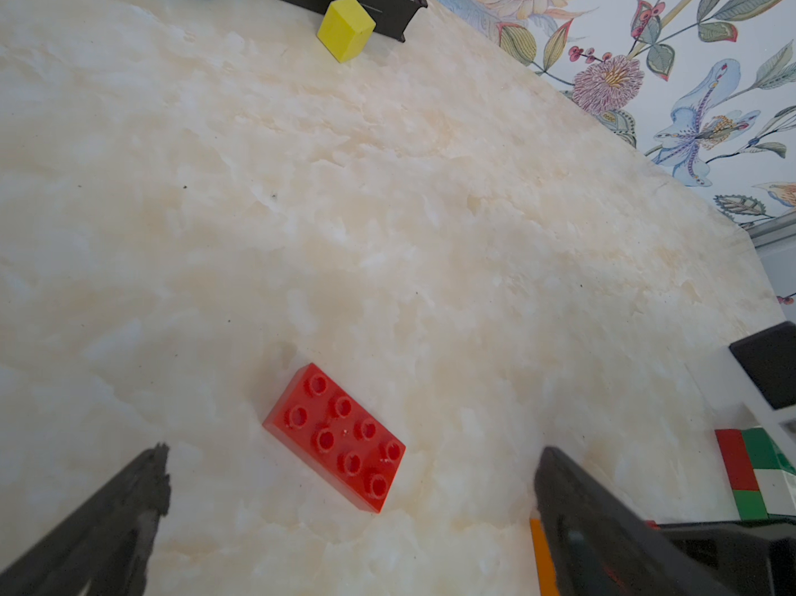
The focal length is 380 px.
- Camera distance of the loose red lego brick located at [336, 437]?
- 17.6 centimeters
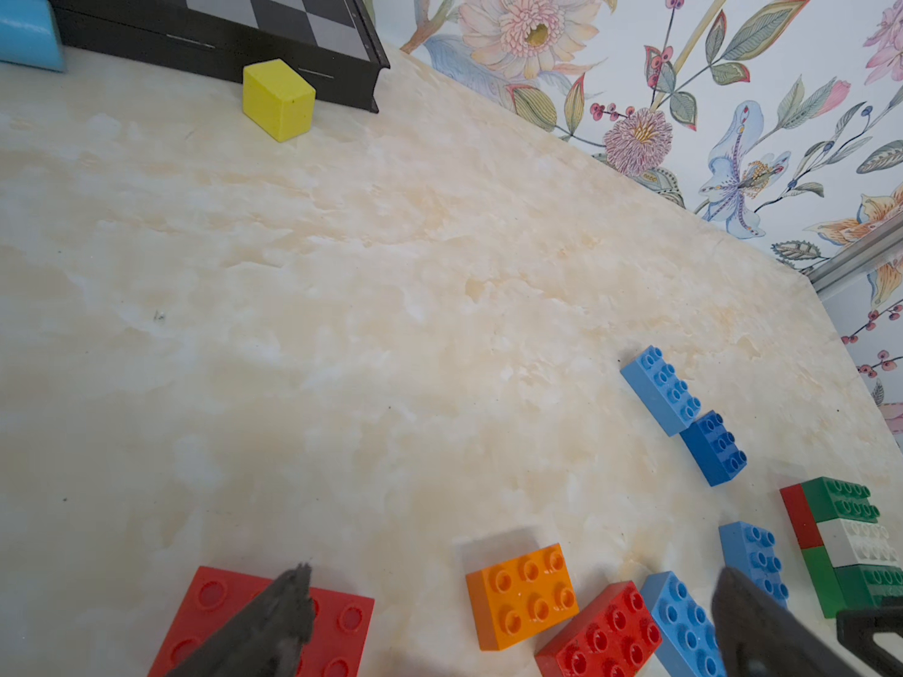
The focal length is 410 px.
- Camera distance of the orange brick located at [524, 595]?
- 19.3 centimeters
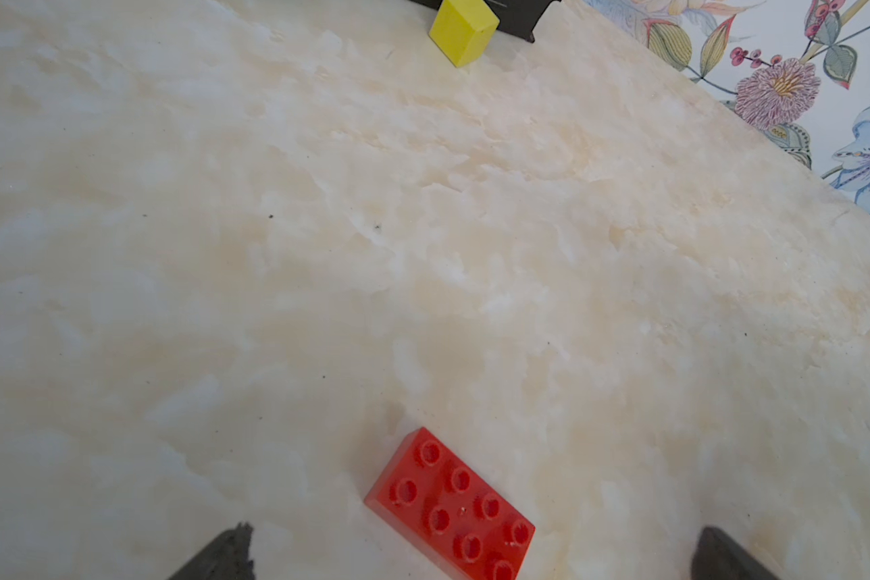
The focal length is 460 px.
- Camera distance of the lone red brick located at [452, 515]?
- 17.6 centimeters
